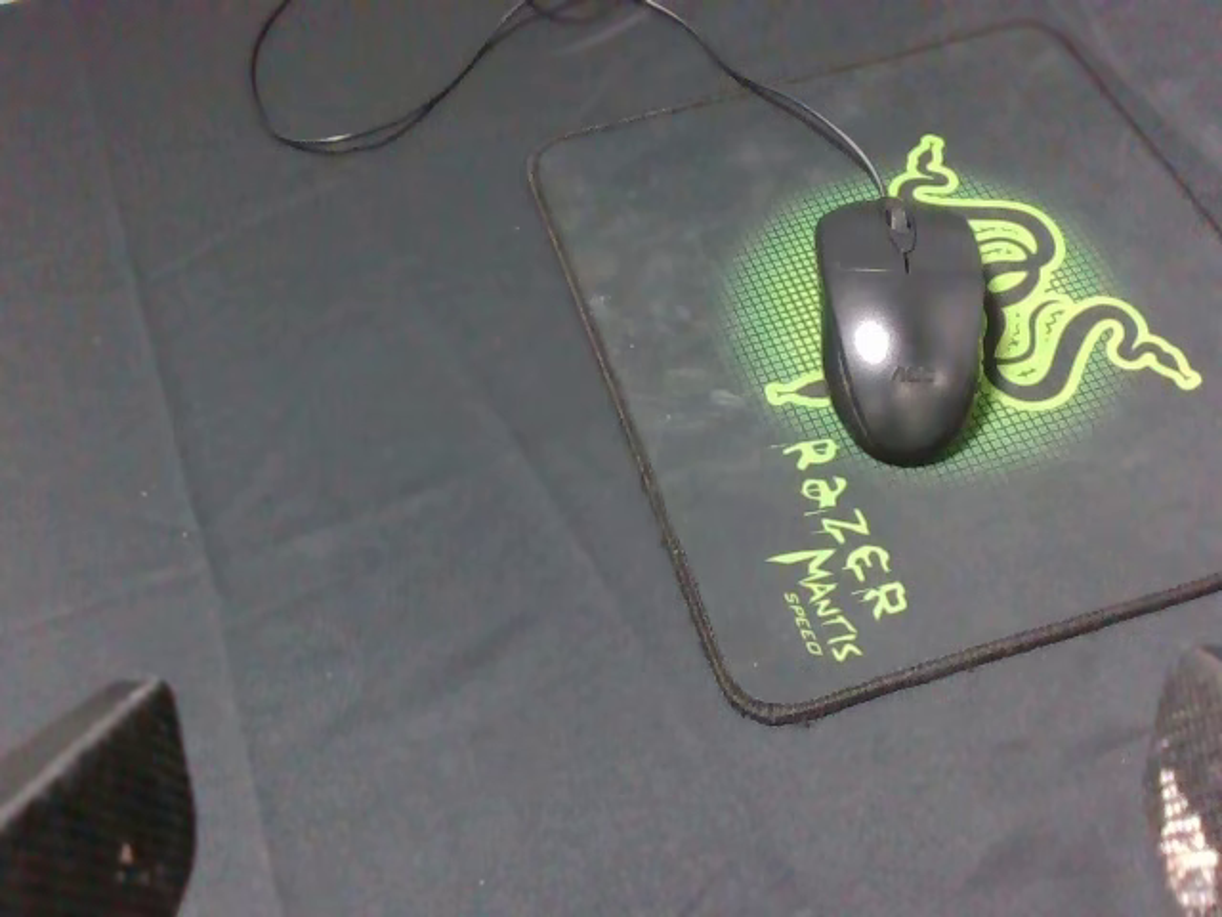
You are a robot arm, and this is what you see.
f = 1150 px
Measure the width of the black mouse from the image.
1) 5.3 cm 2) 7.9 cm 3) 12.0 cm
1) 5.3 cm

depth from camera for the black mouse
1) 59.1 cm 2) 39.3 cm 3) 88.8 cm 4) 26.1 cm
2) 39.3 cm

